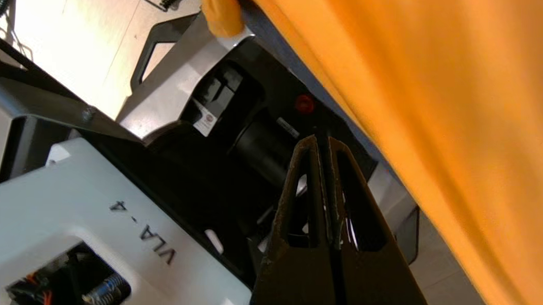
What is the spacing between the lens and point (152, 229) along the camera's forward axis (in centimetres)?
25.9

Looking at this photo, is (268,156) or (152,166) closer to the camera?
(152,166)

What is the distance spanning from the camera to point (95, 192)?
0.256 metres

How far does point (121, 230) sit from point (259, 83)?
14.22 inches

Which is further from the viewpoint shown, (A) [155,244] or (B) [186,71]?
(B) [186,71]

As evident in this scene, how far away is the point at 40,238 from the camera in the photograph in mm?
213

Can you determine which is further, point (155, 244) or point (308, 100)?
point (308, 100)

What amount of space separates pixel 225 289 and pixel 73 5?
1.104m

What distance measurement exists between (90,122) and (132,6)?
778 millimetres

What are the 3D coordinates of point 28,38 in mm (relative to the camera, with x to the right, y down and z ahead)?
(-833, -390, 1200)

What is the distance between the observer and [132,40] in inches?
38.95

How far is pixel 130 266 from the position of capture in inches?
9.05

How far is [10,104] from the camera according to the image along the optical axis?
0.274 metres

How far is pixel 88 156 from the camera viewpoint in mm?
276

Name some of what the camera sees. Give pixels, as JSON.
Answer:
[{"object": "hanging yellow cloth", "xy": [475, 101]}]

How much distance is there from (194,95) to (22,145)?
0.342 metres

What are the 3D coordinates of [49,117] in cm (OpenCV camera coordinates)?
(-17.9, -2.9, 28.1)

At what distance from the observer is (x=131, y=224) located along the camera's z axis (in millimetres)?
252
